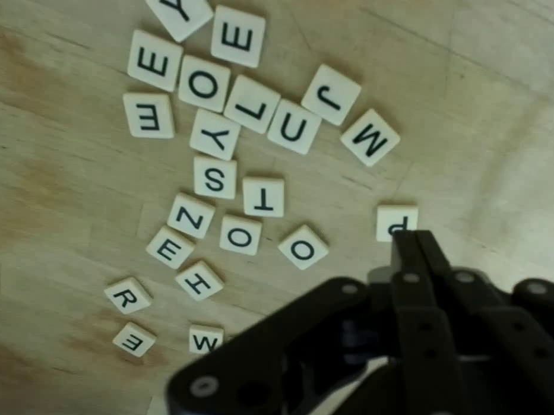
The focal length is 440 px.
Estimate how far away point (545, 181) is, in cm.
19.3
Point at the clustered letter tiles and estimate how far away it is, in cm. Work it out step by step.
Location: (215, 178)
Edge pixels: (193, 175), (236, 180)
Apparent size = √((236 − 193)² + (180 − 175)²) = 43 px
True size ≈ 1.9 cm
Depth = focal length × true size / apparent size = 440 × 1.9 / 43 = 19.4 cm
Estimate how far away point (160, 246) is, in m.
0.22
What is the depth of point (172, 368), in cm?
26.6
